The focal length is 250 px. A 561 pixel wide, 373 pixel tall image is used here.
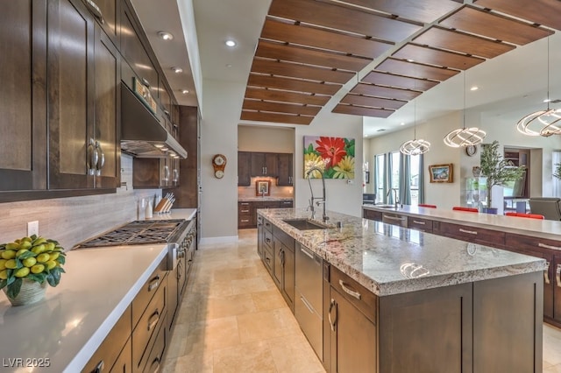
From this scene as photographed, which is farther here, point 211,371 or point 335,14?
point 335,14

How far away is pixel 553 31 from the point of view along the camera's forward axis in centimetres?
273

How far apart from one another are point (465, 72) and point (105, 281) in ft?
20.1

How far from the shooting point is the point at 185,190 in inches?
186

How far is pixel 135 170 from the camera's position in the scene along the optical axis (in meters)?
2.99

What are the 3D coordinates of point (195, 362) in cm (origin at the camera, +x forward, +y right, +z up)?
(194, -66, -136)

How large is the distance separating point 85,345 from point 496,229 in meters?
3.57

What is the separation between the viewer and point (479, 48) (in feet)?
10.4

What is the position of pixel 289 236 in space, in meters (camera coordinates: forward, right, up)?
(2.55, 0.09, -0.51)

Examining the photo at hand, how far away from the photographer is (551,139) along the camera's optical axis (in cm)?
837

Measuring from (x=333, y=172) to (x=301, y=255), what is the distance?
15.2 feet

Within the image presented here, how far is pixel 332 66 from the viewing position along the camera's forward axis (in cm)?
358

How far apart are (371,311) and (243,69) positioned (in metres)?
4.90

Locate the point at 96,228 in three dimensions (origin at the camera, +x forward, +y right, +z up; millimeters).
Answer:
(2170, -1583, -366)

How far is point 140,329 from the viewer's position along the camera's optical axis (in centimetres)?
131

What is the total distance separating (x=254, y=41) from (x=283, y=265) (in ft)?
11.3

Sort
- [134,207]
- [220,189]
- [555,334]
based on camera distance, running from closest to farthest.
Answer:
[555,334]
[134,207]
[220,189]

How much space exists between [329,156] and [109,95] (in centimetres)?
549

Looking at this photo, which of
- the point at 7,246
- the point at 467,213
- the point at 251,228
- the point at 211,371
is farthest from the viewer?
the point at 251,228

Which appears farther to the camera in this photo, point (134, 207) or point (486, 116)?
point (486, 116)

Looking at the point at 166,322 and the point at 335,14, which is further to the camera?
the point at 335,14

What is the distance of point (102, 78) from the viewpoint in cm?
144

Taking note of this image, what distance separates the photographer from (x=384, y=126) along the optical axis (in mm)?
8703
